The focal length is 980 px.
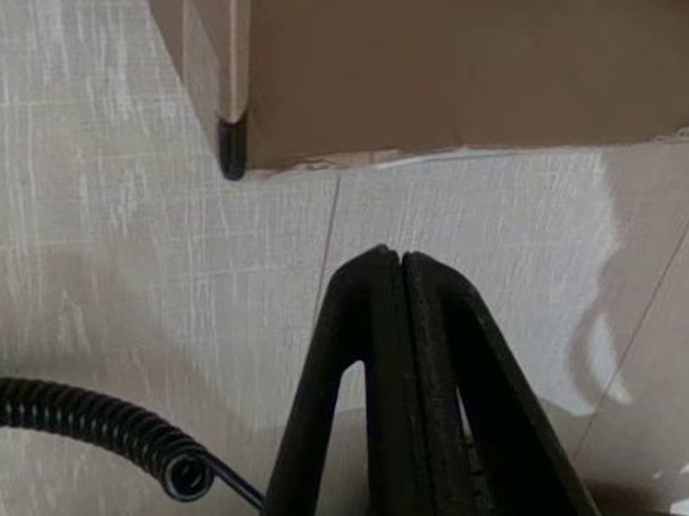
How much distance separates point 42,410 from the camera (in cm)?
39.3

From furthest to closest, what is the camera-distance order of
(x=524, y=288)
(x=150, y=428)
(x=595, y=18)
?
(x=524, y=288)
(x=150, y=428)
(x=595, y=18)

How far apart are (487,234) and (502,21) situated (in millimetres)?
184

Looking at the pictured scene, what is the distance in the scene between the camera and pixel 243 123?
24.1 centimetres

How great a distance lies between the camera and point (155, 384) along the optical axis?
470 millimetres

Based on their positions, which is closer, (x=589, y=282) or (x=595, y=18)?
(x=595, y=18)

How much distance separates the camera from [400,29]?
0.285 metres

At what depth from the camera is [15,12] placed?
0.332 metres

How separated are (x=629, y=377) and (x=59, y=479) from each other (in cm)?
32.9

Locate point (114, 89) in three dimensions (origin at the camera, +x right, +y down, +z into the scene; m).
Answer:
(-0.085, -0.062, 0.362)

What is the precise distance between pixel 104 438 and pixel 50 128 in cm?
12.2

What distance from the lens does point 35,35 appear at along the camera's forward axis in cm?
33.9

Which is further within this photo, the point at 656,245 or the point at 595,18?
the point at 656,245

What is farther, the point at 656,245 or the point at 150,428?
the point at 656,245

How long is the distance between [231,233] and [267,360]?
0.087 m

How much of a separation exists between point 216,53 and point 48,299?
224 millimetres

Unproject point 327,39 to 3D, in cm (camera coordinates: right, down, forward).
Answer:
(-0.5, -6.1, 28.0)

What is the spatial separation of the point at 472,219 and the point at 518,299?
0.069 m

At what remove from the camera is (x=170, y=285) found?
43.1 centimetres

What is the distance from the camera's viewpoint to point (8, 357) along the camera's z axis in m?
0.428

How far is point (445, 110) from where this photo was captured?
10.04 inches

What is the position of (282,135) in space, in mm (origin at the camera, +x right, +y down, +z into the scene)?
(-16, -30, 246)

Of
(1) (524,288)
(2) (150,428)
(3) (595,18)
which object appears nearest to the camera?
(3) (595,18)
